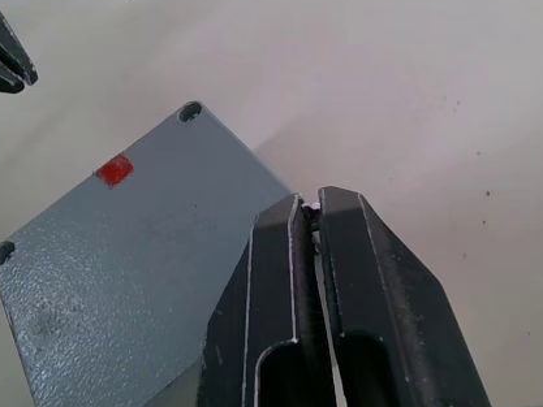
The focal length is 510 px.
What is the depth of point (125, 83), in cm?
22.2
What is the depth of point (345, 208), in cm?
8.6
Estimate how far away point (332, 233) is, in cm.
7.8
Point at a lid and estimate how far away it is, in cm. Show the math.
Location: (125, 282)
Edge pixels: (23, 366), (271, 171)
Size in pixels = √((271 - 23)² + (366 - 171)²) = 315 px
Actual size ≈ 7.4 cm
Distance = focal length × actual size / size in pixels = 510 × 7.4 / 315 = 12.0 cm
